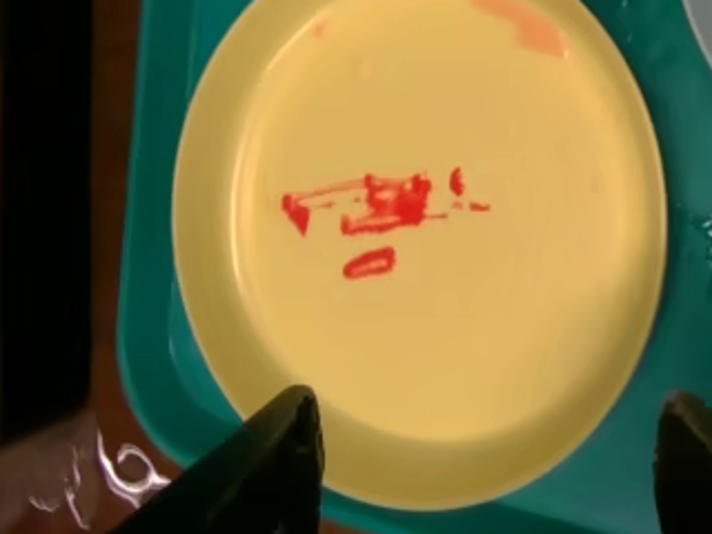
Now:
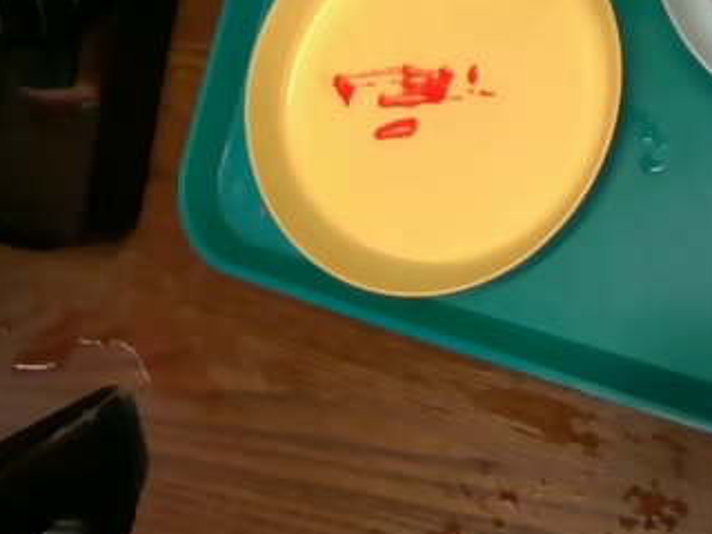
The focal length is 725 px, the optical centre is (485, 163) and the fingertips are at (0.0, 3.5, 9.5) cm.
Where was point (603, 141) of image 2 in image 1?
[654, 265]
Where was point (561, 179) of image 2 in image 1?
[600, 322]
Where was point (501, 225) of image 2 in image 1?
[525, 388]
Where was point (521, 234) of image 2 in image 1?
[558, 402]
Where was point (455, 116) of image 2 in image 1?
[441, 241]
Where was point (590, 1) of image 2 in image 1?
[601, 63]
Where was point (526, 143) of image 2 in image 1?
[543, 274]
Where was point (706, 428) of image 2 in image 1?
out of view
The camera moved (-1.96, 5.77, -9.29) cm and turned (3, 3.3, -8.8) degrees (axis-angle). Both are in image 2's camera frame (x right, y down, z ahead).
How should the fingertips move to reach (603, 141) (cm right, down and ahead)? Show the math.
In image 1: (654, 265)
Lens distortion: small
Corrected for the turn = (654, 265) rotated by (-3, -3.3, 8.8) degrees = (592, 324)
Disparity in y = 324 − 141 = 183 px
Pixels from centre = 324 − 163 = 161 px
Depth = (focal length × move down − pixels from centre × move ahead) / disparity = (725 × 5.77 − 161 × (-9.29)) / 183 = (4183.25 − (-1495.69)) / 183 = 5678.94 / 183 = 31.0 cm
Right of the camera = (x − centre x) × depth / focal length = (603 − 485) × 31.0 / 725 = 5.0 cm
Down from the camera = (y − centre y) × depth / focal length = (141 − 163) × 31.0 / 725 = -0.9 cm
From the fingertips = (right, down, depth) − fingertips = (5.0, -0.9, 31.0) − (0.0, 3.5, 9.5) = (5.0, -4.4, 21.5) cm
Would the fingertips close on that exact spot? no
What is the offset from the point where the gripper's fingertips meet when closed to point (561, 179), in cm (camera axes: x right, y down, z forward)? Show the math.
In image 1: (600, 322)
Lens distortion: small
Corrected for the turn = (600, 322) rotated by (-3, -3.3, 8.8) degrees = (530, 374)
Disparity in y = 374 − 179 = 195 px
Pixels from centre = 374 − 163 = 211 px
Depth = (focal length × move down − pixels from centre × move ahead) / disparity = (725 × 5.77 − 211 × (-9.29)) / 195 = (4183.25 − (-1960.19)) / 195 = 6143.44 / 195 = 31.5 cm
Right of the camera = (x − centre x) × depth / focal length = (561 − 485) × 31.5 / 725 = 3.3 cm
Down from the camera = (y − centre y) × depth / focal length = (179 − 163) × 31.5 / 725 = 0.7 cm
From the fingertips = (right, down, depth) − fingertips = (3.3, 0.7, 31.5) − (0.0, 3.5, 9.5) = (3.3, -2.8, 22.0) cm
Would the fingertips close on that exact spot? no
